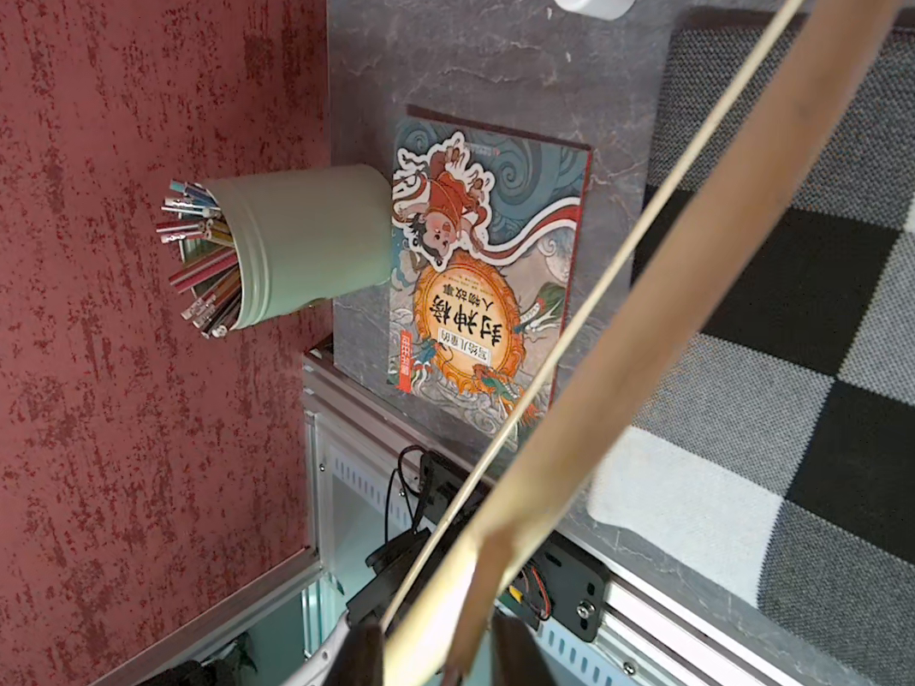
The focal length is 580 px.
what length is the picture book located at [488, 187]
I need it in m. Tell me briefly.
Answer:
Around 0.226 metres long.
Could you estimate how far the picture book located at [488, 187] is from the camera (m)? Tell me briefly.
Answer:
0.422 metres, roughly.
